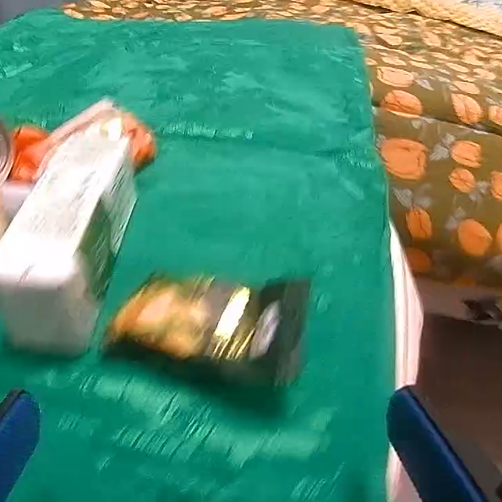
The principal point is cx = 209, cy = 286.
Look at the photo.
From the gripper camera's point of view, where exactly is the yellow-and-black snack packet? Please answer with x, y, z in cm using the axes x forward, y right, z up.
[16.4, 0.0, -1.8]
